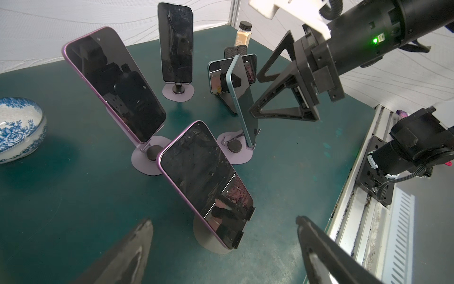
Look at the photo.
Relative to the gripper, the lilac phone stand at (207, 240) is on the left.
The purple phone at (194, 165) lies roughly 3.5 inches from the fingertips.
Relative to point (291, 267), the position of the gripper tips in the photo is higher.
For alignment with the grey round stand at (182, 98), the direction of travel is left.
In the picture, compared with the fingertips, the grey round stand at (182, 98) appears higher.
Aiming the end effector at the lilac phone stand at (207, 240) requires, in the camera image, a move down.
